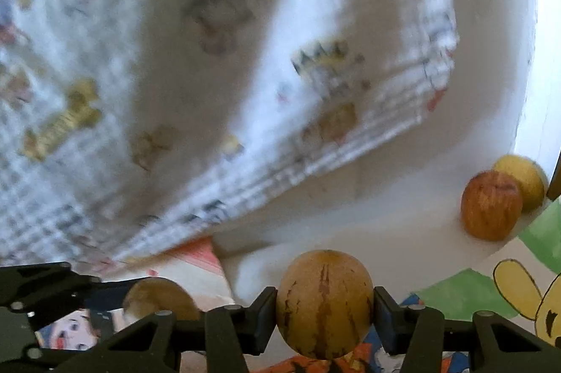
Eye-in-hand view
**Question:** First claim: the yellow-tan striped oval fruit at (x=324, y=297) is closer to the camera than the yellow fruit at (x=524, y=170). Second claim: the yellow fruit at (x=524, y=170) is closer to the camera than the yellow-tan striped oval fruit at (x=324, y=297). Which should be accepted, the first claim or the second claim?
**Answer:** the first claim

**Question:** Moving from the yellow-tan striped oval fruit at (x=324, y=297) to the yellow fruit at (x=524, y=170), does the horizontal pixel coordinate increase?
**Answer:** yes

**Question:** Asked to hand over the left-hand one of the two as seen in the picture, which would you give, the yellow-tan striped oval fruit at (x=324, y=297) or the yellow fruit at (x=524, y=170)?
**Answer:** the yellow-tan striped oval fruit

